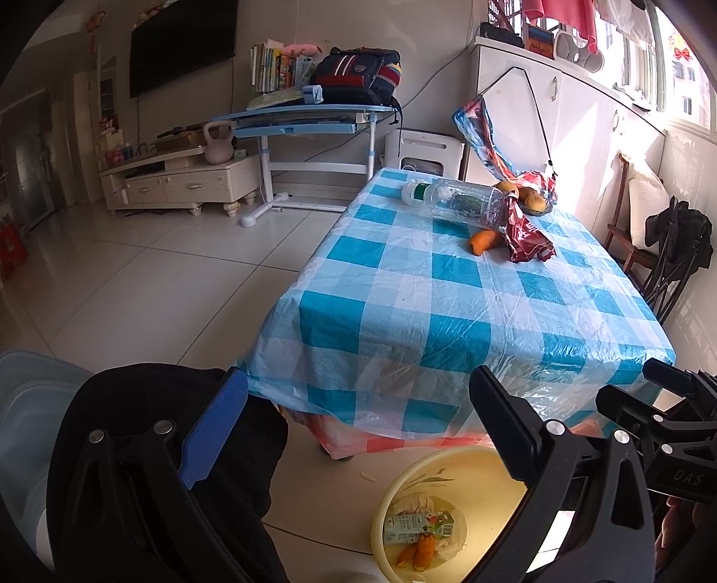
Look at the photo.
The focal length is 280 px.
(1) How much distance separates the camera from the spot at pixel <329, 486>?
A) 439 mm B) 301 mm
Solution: A)
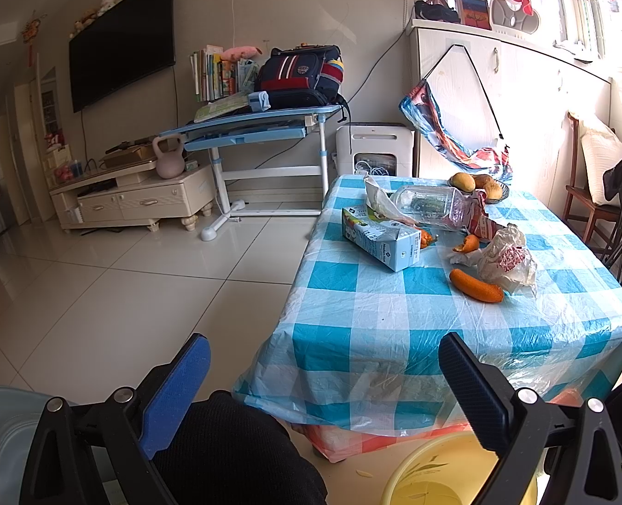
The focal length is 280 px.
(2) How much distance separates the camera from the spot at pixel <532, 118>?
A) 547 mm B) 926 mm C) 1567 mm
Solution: B)
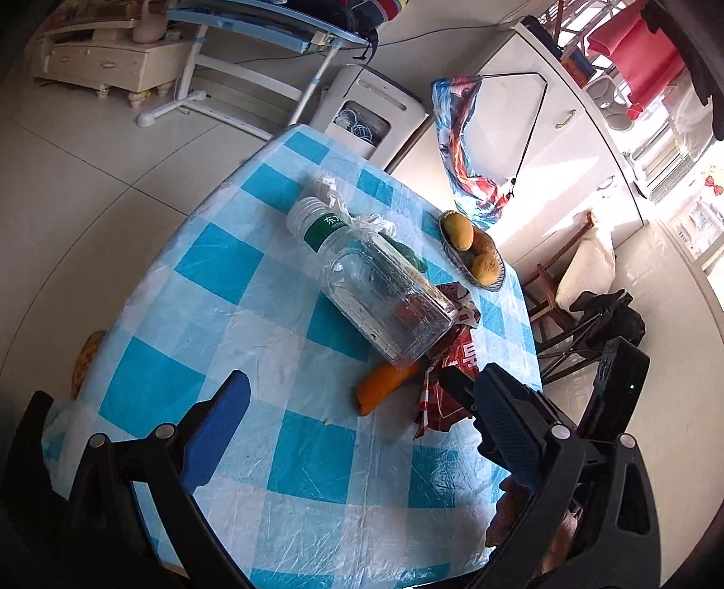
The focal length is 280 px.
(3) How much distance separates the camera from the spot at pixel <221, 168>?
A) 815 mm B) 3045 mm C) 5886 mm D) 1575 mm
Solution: A)
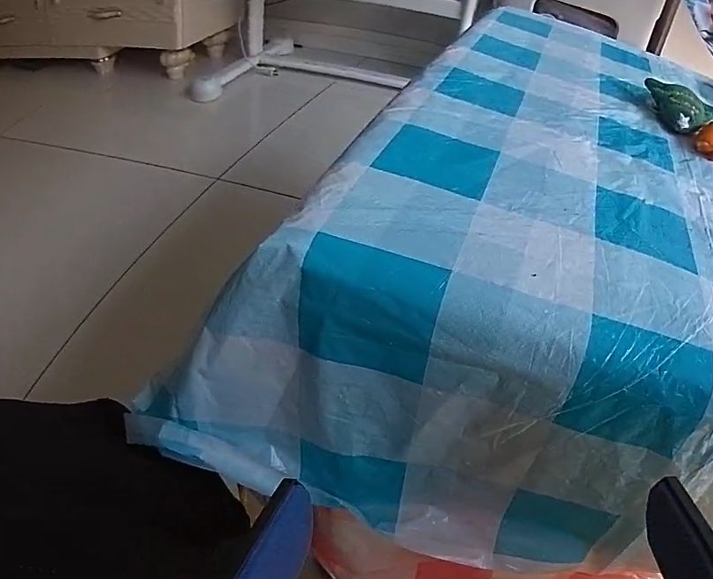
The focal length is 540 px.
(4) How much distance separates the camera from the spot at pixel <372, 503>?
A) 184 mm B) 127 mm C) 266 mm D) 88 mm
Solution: C)
